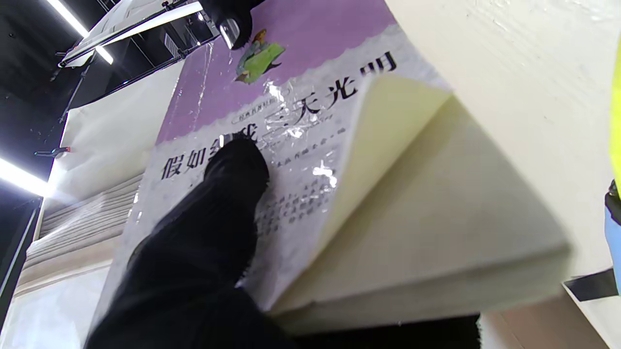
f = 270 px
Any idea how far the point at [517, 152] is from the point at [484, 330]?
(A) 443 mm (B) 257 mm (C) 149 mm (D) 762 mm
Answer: (B) 257 mm
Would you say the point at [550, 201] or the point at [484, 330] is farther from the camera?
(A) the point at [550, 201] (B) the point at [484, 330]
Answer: (B) the point at [484, 330]
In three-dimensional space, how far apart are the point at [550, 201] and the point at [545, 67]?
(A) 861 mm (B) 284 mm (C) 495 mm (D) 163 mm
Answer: (D) 163 mm
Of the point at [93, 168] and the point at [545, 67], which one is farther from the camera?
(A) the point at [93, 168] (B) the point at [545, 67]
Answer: (A) the point at [93, 168]
